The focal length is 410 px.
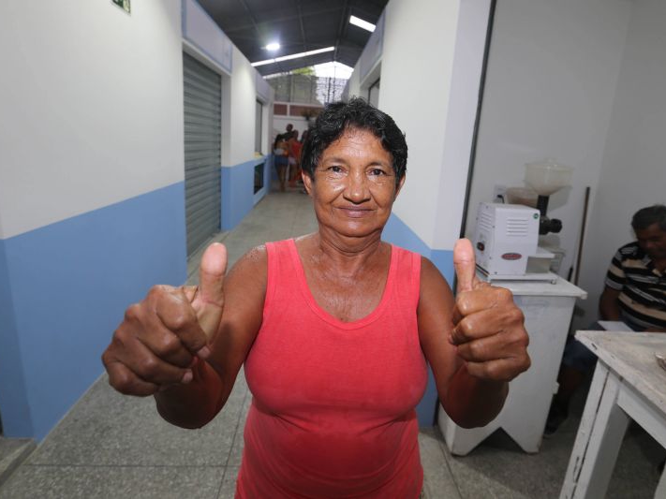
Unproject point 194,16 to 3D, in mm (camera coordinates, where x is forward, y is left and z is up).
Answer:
(4162, 1431, 2404)

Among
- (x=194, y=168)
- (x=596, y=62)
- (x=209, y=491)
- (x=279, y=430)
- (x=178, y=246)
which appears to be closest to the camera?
(x=279, y=430)

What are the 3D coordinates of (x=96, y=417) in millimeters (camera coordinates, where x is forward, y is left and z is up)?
(2313, 1365, -969)

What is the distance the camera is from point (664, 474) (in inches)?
56.6

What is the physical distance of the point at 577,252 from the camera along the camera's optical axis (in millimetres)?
3041

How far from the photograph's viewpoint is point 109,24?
247 cm

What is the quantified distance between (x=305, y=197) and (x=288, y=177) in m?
2.15

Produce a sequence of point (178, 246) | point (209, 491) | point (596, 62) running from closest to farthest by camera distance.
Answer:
point (209, 491) → point (596, 62) → point (178, 246)

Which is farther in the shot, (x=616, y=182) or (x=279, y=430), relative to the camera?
(x=616, y=182)

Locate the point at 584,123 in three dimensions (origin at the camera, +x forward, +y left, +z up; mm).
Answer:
(2767, -1659, 837)

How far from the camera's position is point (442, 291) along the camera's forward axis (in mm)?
1060

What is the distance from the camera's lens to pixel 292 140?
36.5 feet

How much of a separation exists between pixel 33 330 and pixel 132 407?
2.60ft

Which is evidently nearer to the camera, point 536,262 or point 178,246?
point 536,262

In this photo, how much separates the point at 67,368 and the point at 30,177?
3.60 ft

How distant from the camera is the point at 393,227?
3684 mm

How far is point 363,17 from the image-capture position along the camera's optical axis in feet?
28.7

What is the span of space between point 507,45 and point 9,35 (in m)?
2.58

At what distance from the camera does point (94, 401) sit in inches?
96.0

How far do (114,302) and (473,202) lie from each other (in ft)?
8.23

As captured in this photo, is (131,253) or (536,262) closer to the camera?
(536,262)

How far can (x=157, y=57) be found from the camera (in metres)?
3.26

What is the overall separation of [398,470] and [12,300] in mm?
1778
